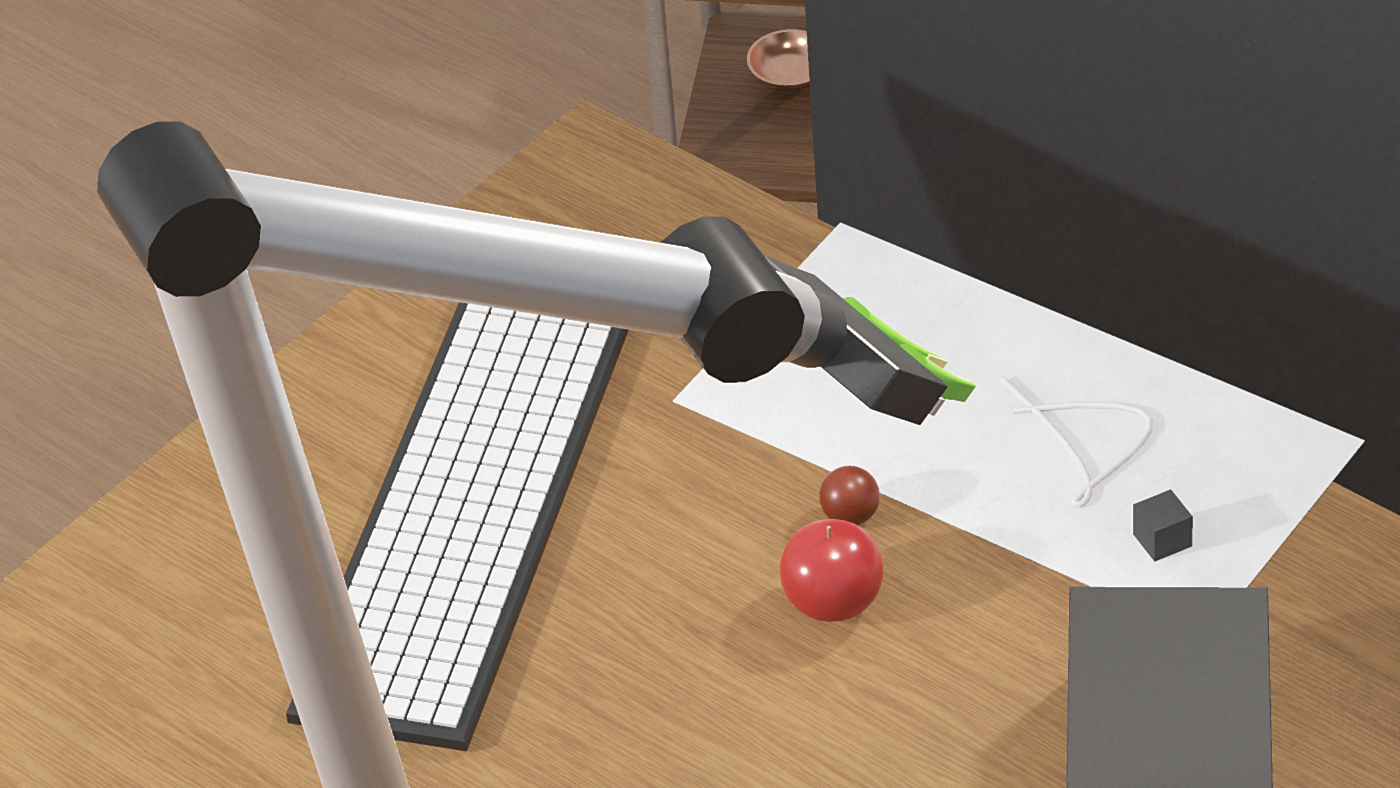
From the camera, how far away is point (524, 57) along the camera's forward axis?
16.201ft

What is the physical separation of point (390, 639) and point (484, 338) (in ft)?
0.998

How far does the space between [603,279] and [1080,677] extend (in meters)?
0.637

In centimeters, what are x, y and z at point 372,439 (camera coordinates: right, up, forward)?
(-24.0, -3.3, 364.4)

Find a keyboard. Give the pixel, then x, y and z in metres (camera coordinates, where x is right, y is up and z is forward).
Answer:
[472,511], at (-0.163, -0.084, 3.561)

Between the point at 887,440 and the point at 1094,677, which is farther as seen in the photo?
the point at 887,440

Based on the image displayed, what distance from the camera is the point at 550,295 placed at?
2.805 meters

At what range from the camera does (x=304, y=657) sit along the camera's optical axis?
2.970m

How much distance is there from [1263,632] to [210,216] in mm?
941

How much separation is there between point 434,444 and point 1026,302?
457 mm

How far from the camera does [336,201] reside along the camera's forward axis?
274.8 cm

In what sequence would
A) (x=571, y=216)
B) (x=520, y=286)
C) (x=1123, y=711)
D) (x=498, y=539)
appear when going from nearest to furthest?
(x=520, y=286)
(x=1123, y=711)
(x=498, y=539)
(x=571, y=216)

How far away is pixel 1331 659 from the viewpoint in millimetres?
3433

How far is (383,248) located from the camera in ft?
9.037

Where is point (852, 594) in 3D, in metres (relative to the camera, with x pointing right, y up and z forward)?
(0.106, -0.139, 3.447)

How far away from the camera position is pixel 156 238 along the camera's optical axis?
2.683m

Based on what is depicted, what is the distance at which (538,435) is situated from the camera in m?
3.612
